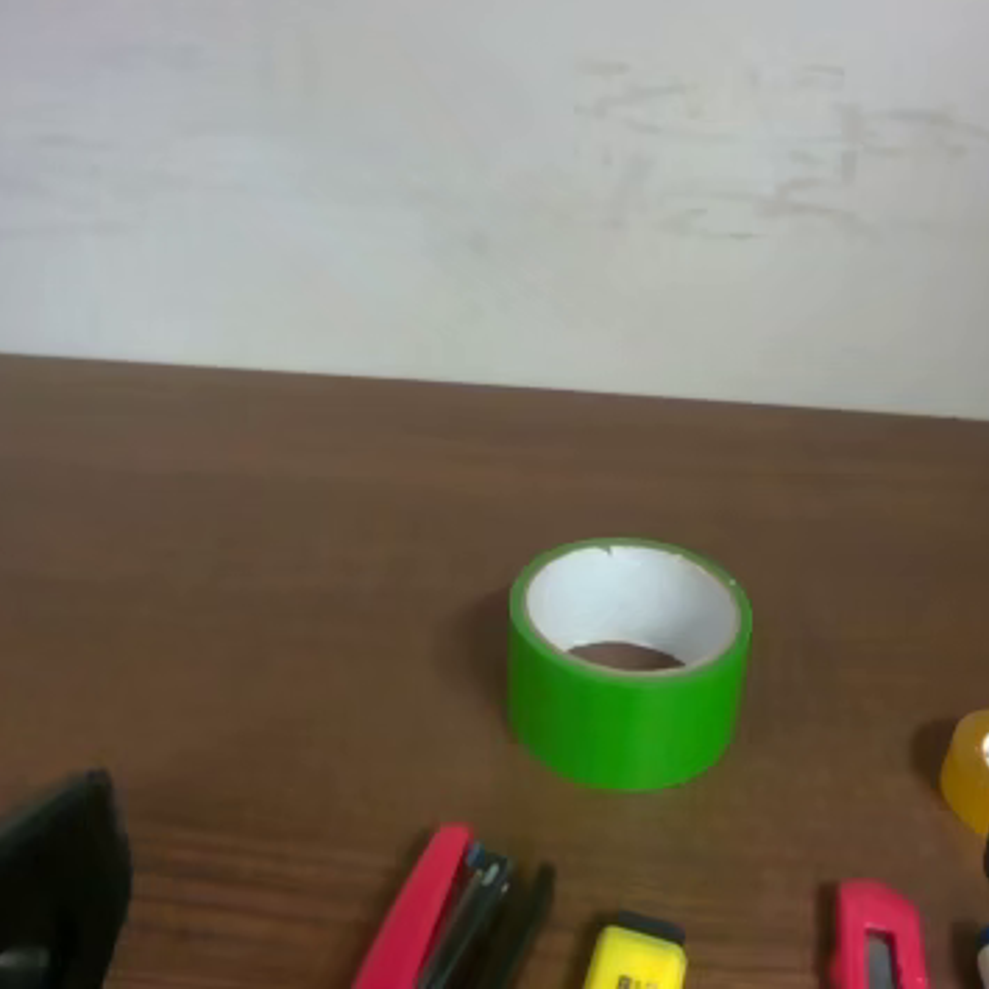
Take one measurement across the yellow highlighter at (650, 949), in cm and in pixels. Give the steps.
Real span ≈ 2.5 cm
Edge pixels: (594, 949), (683, 949)
Apparent span = 683 - 594 = 89 px
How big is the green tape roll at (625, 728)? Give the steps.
Real span ≈ 9.7 cm
Edge pixels: (626, 786), (632, 539)
Apparent span = √((632 - 626)² + (786 - 539)²) = 247 px
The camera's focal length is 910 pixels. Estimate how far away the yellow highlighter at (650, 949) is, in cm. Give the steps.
Distance = focal length · real span / apparent span = 910 · 2.5 / 89 = 25.6 cm
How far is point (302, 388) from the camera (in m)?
0.612
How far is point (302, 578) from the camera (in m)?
0.421
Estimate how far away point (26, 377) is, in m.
0.605
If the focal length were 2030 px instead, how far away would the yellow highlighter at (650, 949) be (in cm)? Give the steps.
Distance = focal length · real span / apparent span = 2030 · 2.5 / 89 = 57.0 cm
